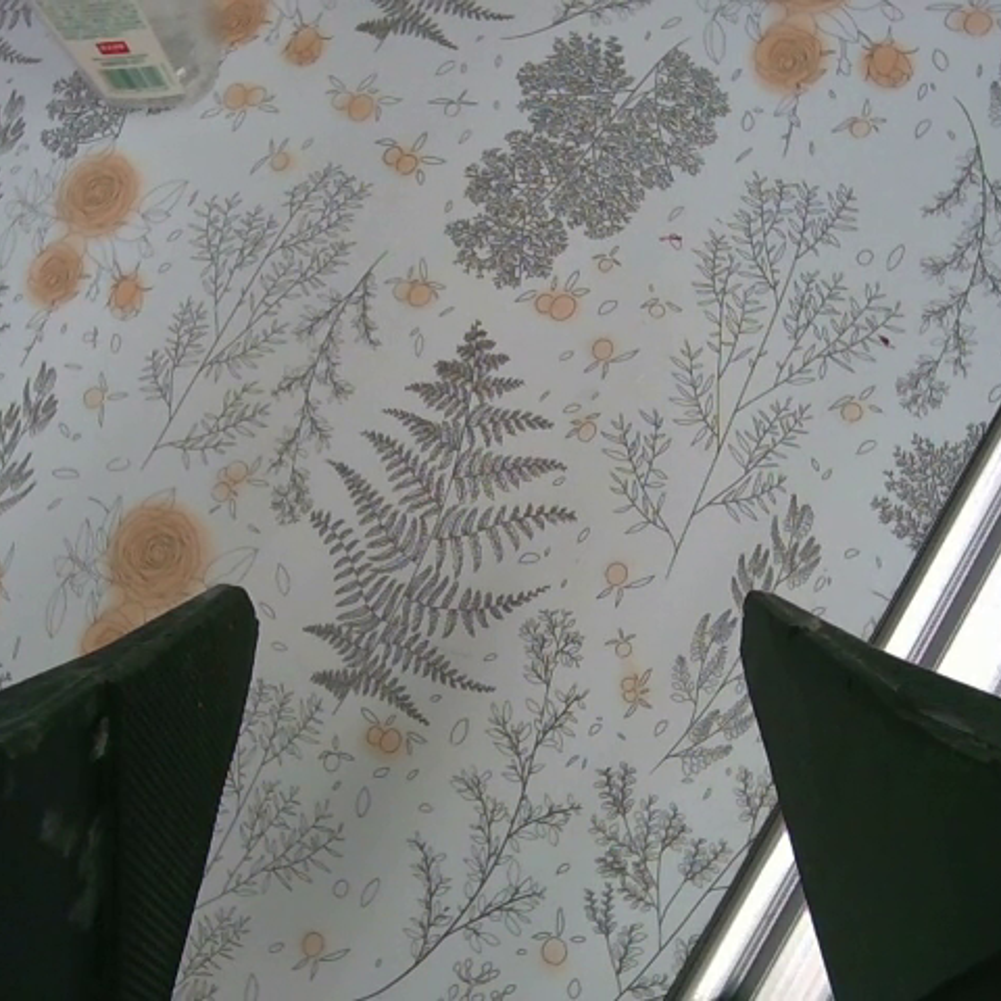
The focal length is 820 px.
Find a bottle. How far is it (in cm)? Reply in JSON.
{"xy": [149, 53], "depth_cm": 35.2}
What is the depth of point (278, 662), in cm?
32.2
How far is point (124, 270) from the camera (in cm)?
36.4
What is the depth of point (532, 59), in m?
0.352
